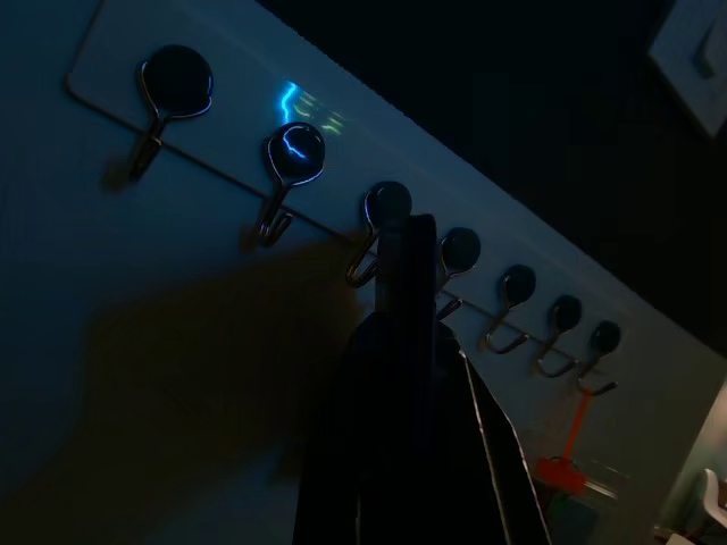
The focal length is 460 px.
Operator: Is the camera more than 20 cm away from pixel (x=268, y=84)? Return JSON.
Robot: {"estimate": false}
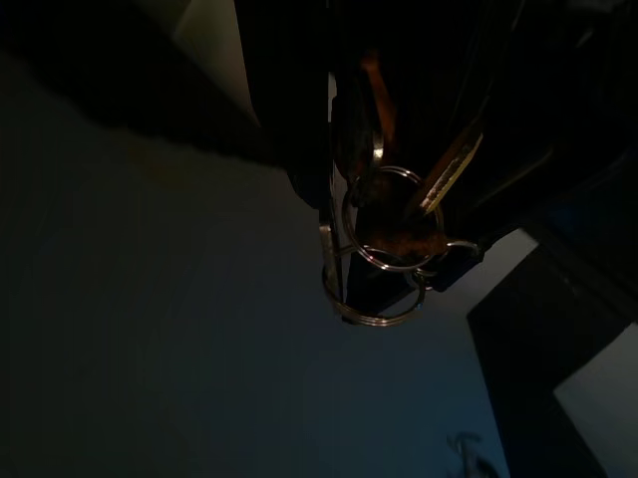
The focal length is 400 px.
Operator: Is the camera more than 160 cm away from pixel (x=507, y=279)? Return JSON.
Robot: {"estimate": false}
